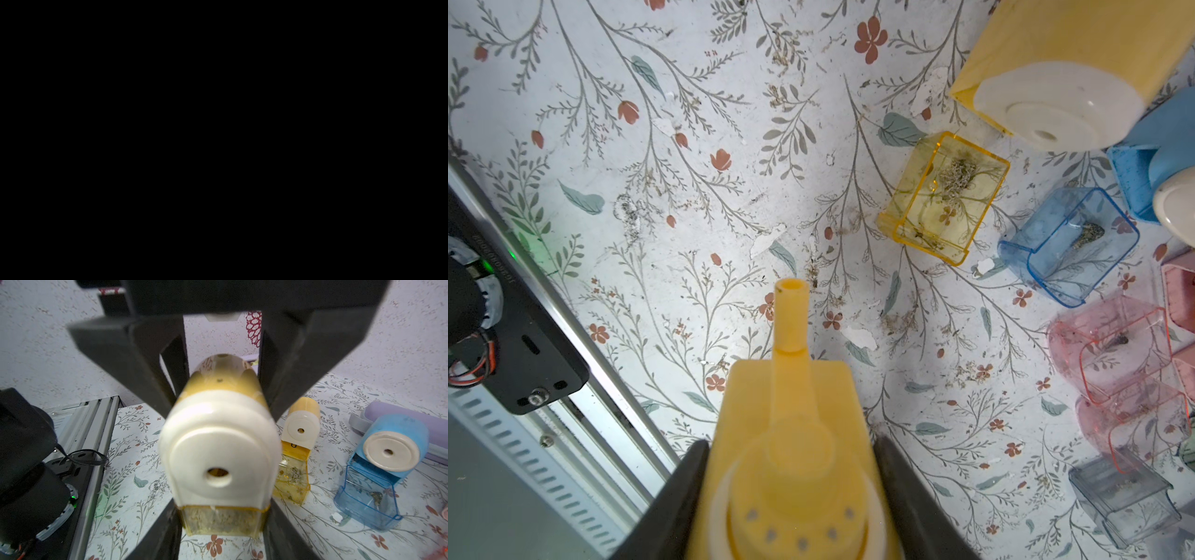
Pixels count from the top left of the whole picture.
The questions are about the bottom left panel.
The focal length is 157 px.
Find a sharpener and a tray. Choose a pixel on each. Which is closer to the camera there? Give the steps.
Sharpener: at (219, 449), depth: about 5.0 cm
Tray: at (206, 518), depth: about 7.8 cm
Comparison: 5.0 < 7.8
Closer to the camera: sharpener
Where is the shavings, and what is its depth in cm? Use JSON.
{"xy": [377, 497], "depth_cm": 21.1}
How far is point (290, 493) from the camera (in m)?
0.219
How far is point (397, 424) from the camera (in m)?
0.202
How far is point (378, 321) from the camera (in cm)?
46.0
